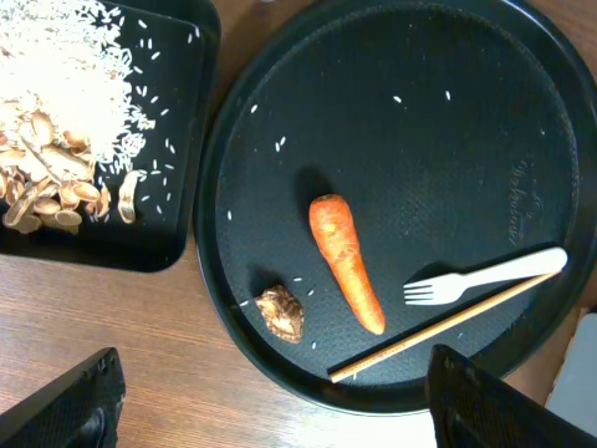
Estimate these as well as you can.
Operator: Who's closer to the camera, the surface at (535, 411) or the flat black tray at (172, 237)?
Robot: the surface at (535, 411)
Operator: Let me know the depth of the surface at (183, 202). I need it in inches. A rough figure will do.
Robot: 12 inches
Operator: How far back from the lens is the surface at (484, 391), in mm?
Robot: 73 millimetres
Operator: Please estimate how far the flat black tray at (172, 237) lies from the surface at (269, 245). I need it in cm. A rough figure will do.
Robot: 8 centimetres
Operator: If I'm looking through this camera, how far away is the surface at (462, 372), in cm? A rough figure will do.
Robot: 8 centimetres
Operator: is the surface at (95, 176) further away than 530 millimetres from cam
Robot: no
